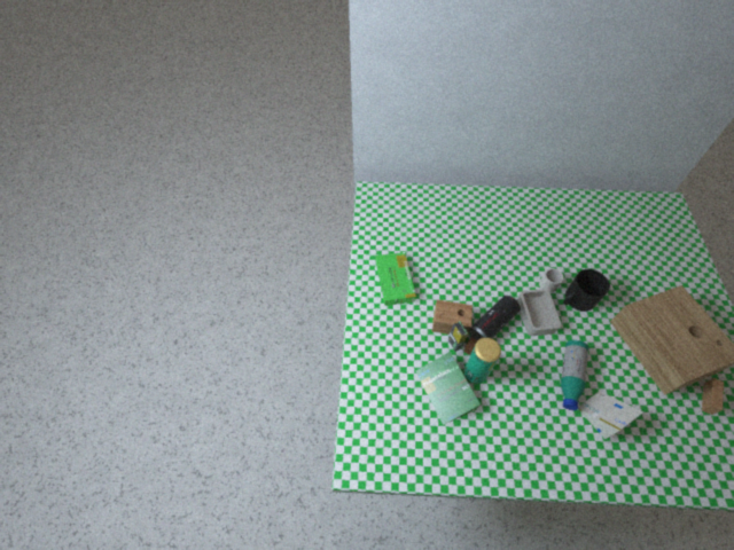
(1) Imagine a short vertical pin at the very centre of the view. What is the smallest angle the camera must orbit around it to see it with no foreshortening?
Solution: 57 degrees.
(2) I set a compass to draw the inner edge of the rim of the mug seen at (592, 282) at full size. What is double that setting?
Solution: 3 inches.
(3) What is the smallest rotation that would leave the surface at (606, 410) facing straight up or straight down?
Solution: 41 degrees.
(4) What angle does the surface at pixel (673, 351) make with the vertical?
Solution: 90 degrees.
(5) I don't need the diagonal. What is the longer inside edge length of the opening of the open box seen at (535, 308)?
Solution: 4 inches.
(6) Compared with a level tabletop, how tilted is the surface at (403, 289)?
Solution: 0 degrees.
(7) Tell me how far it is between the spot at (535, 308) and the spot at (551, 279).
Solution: 4 inches.
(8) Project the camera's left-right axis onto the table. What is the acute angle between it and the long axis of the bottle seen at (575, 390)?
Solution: 70 degrees.
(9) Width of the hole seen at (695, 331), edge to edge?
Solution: 1 inch.
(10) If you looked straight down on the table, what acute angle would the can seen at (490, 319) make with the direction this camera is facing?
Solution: 47 degrees.
